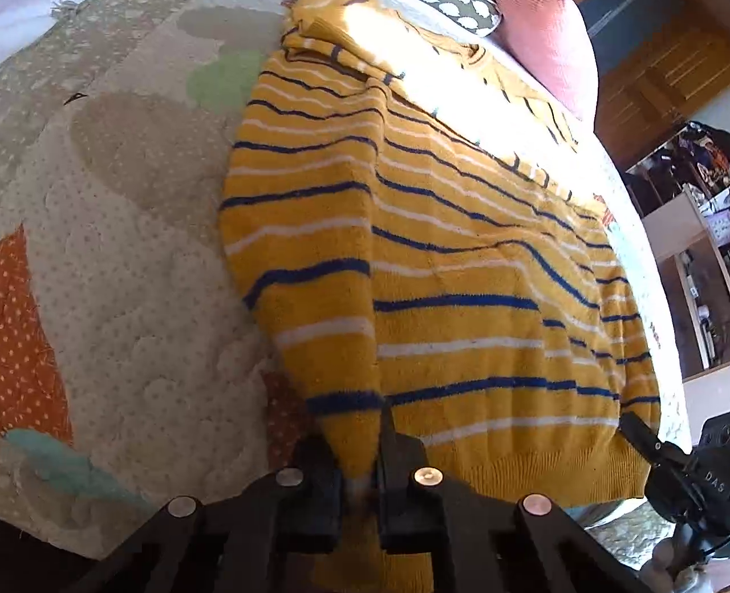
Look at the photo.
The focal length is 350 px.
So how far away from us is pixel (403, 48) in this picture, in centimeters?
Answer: Its depth is about 23.7 centimeters.
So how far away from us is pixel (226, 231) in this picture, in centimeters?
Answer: Its depth is about 12.9 centimeters.
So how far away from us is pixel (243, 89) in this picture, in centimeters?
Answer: Its depth is about 17.8 centimeters.
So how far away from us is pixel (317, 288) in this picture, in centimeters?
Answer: Its depth is about 11.5 centimeters.
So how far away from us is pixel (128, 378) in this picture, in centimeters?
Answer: Its depth is about 9.4 centimeters.
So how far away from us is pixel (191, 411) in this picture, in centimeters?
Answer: Its depth is about 10.1 centimeters.
